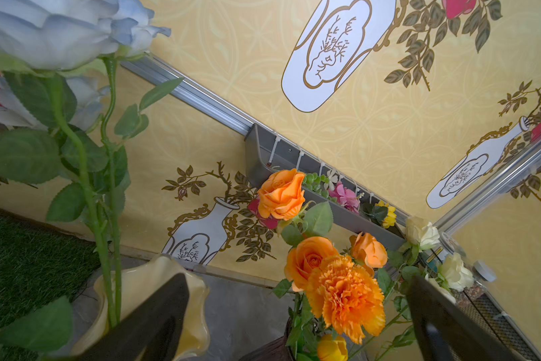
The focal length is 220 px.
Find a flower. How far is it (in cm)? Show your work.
Location: (344, 294)
Opposite edges: (326, 325), (369, 275)
Apparent span = √((369 - 326)² + (325 - 275)²) = 66 px
True span ≈ 6.3 cm
Depth = focal length · true span / apparent span = 220 · 6.3 / 66 = 21.0 cm
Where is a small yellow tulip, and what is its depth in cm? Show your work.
Location: (331, 349)
Opposite edges: (317, 350), (347, 350)
Apparent span = 347 - 317 = 30 px
True span ≈ 3.9 cm
Depth = focal length · true span / apparent span = 220 · 3.9 / 30 = 28.6 cm
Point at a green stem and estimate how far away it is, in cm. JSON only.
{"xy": [55, 82], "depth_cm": 14.8}
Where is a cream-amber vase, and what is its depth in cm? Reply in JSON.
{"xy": [148, 276], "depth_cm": 31.3}
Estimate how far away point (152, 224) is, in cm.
52.2
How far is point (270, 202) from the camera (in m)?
0.279
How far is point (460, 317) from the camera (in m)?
0.070
